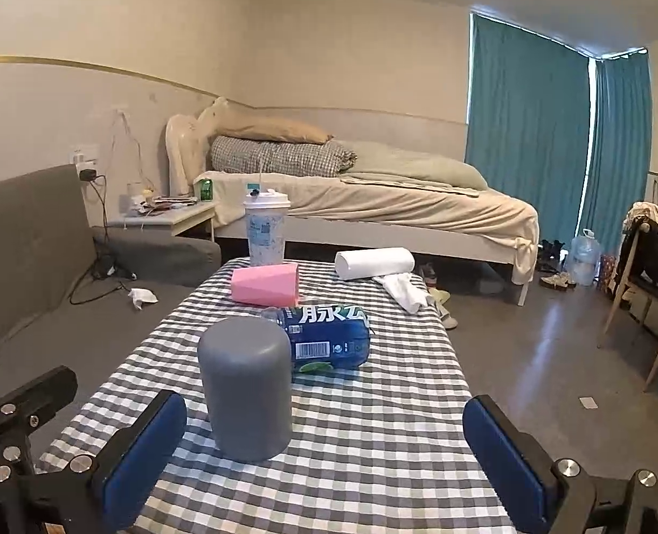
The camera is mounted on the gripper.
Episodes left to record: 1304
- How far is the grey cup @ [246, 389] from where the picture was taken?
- 0.203 metres
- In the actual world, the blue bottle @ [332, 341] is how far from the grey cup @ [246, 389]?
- 0.133 metres
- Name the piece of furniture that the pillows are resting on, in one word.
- Bed
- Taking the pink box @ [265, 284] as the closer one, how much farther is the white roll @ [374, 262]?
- 0.136 metres
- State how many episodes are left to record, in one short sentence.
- There are 1304 episodes left to record.
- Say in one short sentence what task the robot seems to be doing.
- The gripper seems to be getting ready to handle one of the items on the table.
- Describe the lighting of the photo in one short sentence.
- The room is lit evenly, with some daylight showing at the edges of the curtains.
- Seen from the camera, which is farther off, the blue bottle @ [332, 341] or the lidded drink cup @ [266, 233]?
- the lidded drink cup
